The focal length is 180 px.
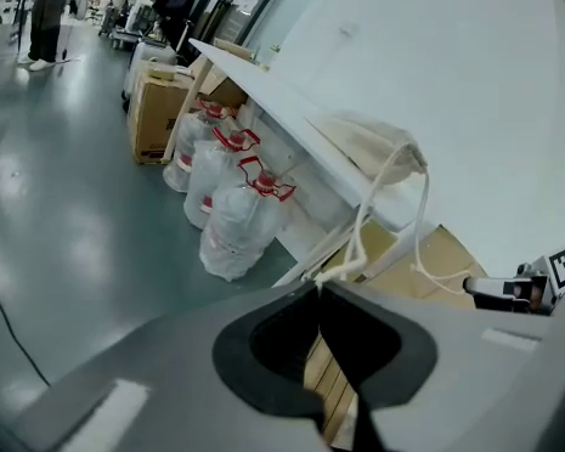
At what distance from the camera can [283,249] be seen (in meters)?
1.167

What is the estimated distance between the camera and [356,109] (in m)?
0.807

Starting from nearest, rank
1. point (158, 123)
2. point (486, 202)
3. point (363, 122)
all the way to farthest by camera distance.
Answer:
point (363, 122)
point (486, 202)
point (158, 123)

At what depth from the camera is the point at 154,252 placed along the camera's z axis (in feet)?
2.596

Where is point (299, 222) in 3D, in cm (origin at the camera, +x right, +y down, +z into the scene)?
(9.5, -1.6, 104.6)

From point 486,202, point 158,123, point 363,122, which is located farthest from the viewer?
point 158,123

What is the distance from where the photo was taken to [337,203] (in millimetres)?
855

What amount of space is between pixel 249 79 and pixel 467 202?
3.583ft

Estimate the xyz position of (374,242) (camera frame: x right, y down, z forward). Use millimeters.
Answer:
(516, 107, 966)

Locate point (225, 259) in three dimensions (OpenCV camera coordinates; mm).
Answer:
(-240, 143, 790)

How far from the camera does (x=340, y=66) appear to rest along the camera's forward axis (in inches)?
29.99

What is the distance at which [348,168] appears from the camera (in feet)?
0.923

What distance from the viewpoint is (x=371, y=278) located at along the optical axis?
1.079 metres

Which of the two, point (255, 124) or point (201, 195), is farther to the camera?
point (255, 124)

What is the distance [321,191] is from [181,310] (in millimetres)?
813

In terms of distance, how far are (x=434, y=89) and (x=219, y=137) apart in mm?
1025

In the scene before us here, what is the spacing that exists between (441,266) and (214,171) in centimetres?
118.6

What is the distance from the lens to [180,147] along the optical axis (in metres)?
0.888

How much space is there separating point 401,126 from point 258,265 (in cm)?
104.4

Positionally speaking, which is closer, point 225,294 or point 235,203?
point 235,203

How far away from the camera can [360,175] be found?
285 mm

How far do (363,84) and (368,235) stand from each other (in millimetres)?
853

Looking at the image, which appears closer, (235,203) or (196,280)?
(235,203)
